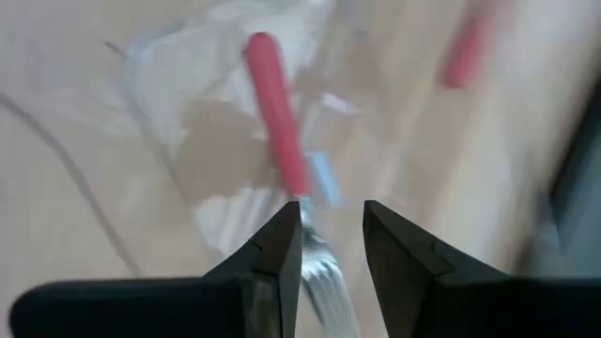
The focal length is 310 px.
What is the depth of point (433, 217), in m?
0.242
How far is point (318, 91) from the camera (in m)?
0.199
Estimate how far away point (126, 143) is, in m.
0.170
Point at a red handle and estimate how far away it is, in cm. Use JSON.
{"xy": [261, 52], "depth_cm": 17.8}
